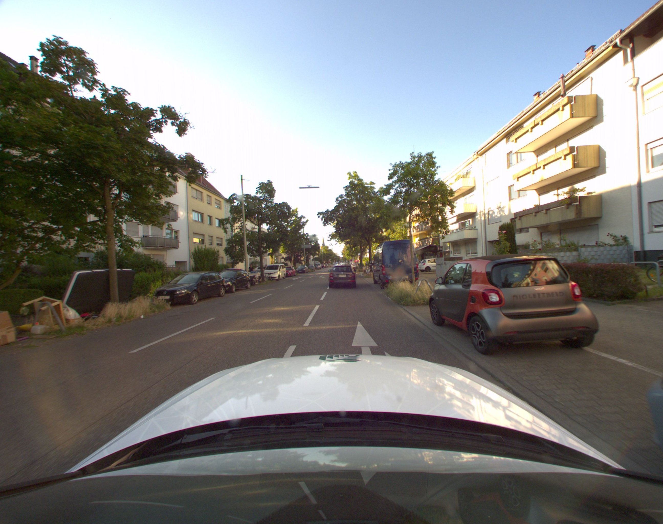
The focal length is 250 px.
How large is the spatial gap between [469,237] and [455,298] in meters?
24.5

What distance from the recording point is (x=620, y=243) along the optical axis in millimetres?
12657

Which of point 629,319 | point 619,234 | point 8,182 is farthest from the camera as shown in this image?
point 619,234

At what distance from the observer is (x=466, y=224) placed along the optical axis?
28.7 m

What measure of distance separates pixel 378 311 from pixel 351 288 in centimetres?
739

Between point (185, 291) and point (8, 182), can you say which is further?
point (185, 291)

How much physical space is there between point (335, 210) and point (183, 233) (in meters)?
17.6

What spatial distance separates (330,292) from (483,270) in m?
9.73

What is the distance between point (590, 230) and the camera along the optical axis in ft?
47.5

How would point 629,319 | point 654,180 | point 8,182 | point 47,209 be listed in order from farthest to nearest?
point 654,180 > point 47,209 > point 8,182 > point 629,319

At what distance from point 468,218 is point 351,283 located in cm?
2049

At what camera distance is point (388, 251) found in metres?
13.3

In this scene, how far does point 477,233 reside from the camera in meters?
26.0

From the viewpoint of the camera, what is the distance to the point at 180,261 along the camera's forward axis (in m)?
27.6

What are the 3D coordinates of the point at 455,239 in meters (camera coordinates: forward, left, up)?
(28.37, -13.62, 2.40)

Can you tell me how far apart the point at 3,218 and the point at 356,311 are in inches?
432

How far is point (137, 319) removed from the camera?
8515mm

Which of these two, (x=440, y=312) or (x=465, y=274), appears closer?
(x=465, y=274)

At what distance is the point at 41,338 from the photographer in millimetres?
6392

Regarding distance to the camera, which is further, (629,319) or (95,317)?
(95,317)

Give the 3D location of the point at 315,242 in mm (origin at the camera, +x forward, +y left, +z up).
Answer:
(56618, 4787, 4099)

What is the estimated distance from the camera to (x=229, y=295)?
14.9 metres

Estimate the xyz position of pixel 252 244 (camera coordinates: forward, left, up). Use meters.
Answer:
(23.96, 8.09, 1.51)
